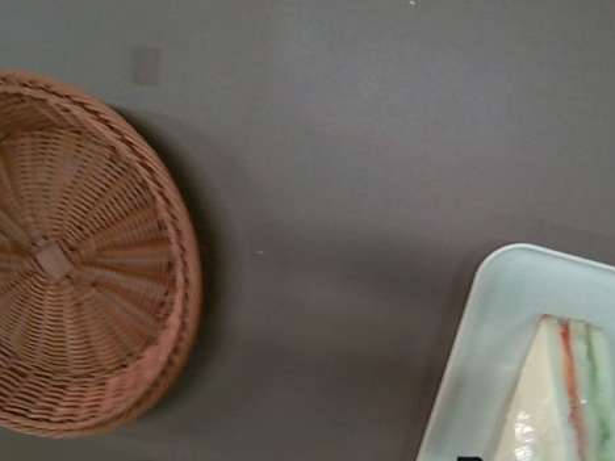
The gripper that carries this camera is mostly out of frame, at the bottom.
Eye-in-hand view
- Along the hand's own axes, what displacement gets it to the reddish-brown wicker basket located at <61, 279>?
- 23.2 centimetres to the left, 0.5 centimetres up and 29.0 centimetres forward in the gripper frame.
